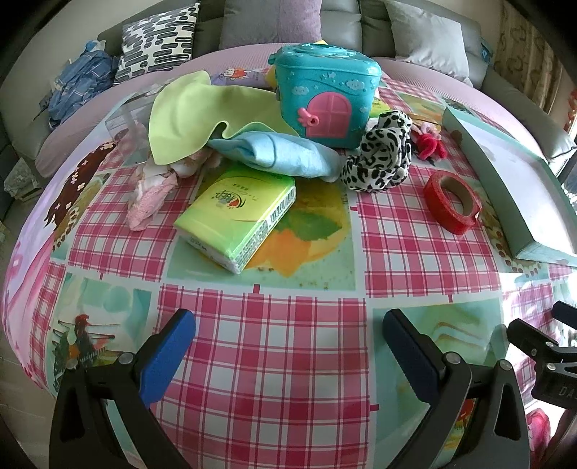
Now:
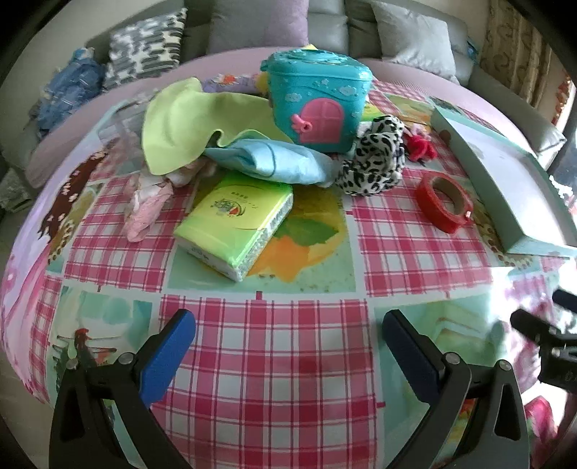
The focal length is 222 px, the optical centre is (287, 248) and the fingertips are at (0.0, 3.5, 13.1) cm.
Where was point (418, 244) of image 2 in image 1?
[423, 244]
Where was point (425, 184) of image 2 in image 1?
[434, 183]
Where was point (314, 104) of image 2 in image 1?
[321, 98]
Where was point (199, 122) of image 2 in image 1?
[205, 114]
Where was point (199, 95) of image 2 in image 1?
[206, 88]
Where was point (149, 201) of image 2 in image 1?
[152, 190]
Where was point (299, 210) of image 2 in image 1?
[303, 203]
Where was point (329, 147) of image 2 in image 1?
[336, 142]
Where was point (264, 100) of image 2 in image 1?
[272, 93]
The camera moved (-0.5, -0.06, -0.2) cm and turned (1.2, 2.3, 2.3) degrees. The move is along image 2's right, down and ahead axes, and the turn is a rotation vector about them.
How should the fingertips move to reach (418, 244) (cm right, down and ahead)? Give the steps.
Same point in image 1: (423, 244)
Lens distortion: too large to triangulate
Depth by eye: about 13.7 cm
Right of the camera: about 9.2 cm
Down from the camera: about -0.2 cm
Offset = (right, down, depth) - fingertips = (9.2, -0.2, 13.7) - (0.0, 3.5, 13.1) = (9.2, -3.7, 0.6) cm
Would closing now pinch that exact spot? no
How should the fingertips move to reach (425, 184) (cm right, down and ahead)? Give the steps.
Same point in image 1: (434, 183)
Lens distortion: too large to triangulate
Depth by eye: about 14.7 cm
Right of the camera: about 11.0 cm
Down from the camera: about -5.1 cm
Offset = (right, down, depth) - fingertips = (11.0, -5.1, 14.7) - (0.0, 3.5, 13.1) = (11.0, -8.6, 1.6) cm
Would closing now pinch that exact spot? no
